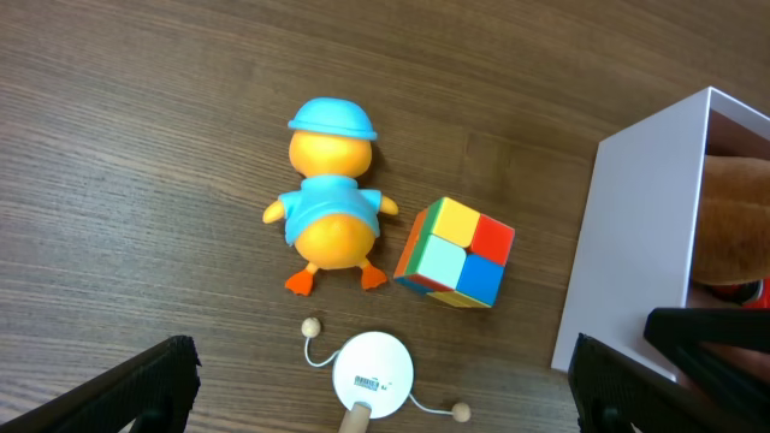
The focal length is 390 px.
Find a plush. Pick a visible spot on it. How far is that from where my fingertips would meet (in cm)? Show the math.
Where the fingertips would meet: pixel (381, 355), depth ≈ 9.5 cm
Plush: pixel (730, 254), depth ≈ 25.7 cm
Ahead = object depth - fingertip depth = 25.7 - 9.5 = 16.2 cm
Right of the fingertips ≈ 23.1 cm
Down from the fingertips ≈ -0.9 cm
Distance = sqrt(ahead^2 + right^2 + down^2) = sqrt(16.2^2 + 23.1^2 + (-0.9)^2) = 28.2 cm
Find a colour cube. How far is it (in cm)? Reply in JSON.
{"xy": [452, 260], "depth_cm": 22.1}
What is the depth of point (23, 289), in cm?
21.1
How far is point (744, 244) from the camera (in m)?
0.253
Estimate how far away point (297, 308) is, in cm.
24.4
